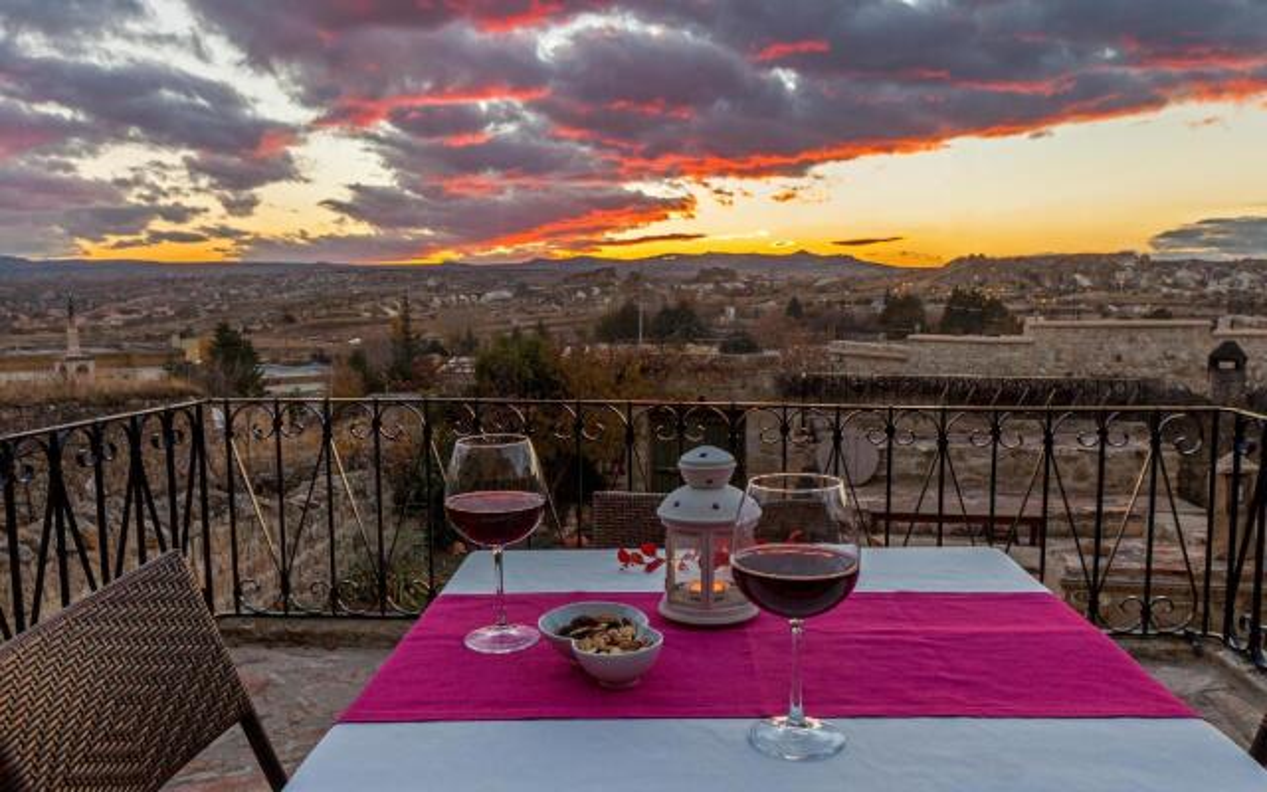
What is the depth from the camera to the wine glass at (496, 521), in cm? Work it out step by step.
Edge pixels: (495, 433), (495, 655)
True span parallel to the image plane ~ 30.8 cm
Apparent span = 655 - 433 = 222 px
Focal length ~ 830 px
Depth = focal length * true span / apparent span = 830 * 30.8 / 222 = 115.2 cm
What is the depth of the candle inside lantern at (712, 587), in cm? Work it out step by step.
Edge pixels: (686, 585), (730, 588)
True span parallel to the image plane ~ 6.2 cm
Apparent span = sqrt((730 - 686)**2 + (588 - 585)**2) = 44 px
Depth = focal length * true span / apparent span = 830 * 6.2 / 44 = 117.0 cm
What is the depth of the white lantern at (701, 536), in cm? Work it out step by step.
Edge pixels: (708, 445), (708, 627)
True span parallel to the image plane ~ 25.1 cm
Apparent span = 627 - 445 = 182 px
Depth = focal length * true span / apparent span = 830 * 25.1 / 182 = 114.5 cm
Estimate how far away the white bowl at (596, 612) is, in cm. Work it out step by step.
Edge pixels: (544, 638), (637, 607)
True span parallel to the image plane ~ 12.7 cm
Apparent span = sqrt((637 - 544)**2 + (638 - 607)**2) = 98 px
Depth = focal length * true span / apparent span = 830 * 12.7 / 98 = 107.6 cm
